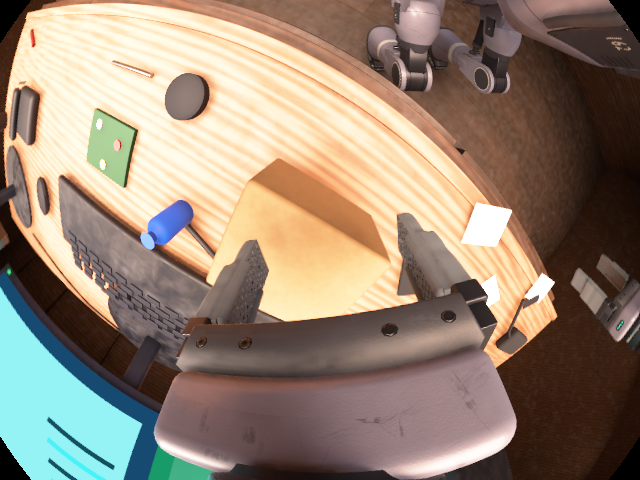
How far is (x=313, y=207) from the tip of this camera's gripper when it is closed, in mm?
56

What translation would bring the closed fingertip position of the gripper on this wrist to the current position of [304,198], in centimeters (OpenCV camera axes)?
(-2.0, -4.1, 4.9)

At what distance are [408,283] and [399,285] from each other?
19 mm

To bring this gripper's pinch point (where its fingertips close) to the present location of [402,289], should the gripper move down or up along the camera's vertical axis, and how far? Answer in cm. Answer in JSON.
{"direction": "down", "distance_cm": 9.9}

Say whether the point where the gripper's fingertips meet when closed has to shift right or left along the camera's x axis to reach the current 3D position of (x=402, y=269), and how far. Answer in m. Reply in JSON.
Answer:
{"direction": "right", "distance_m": 0.153}

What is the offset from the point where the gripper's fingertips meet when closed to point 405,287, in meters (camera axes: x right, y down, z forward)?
(0.169, 0.094, 0.280)

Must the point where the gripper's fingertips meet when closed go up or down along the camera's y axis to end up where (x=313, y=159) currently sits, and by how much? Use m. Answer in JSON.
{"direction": "up", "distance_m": 0.126}

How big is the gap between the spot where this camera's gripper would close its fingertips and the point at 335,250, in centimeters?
4.4

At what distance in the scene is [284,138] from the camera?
314 mm

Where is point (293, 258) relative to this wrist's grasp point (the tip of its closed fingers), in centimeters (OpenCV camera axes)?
(-3.0, 1.4, 4.9)

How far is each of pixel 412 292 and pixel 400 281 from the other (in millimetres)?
45

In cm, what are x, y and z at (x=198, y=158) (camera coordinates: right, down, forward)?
(-20.5, -13.8, 32.8)

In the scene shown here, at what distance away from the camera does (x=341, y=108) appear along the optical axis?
0.290m

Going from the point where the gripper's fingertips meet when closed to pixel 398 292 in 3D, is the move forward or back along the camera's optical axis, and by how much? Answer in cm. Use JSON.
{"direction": "forward", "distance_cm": 28.9}

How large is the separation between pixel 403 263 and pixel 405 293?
79 millimetres

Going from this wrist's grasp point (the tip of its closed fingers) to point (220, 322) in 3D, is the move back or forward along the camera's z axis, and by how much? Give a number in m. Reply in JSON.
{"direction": "back", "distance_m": 0.064}

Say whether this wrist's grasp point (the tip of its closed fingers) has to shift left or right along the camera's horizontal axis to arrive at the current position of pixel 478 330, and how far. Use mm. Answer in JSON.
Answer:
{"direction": "right", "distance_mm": 37}

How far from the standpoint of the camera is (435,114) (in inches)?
34.89

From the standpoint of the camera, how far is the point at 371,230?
246 mm

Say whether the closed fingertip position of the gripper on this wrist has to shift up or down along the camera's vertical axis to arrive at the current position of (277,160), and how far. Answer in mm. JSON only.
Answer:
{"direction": "up", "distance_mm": 97}
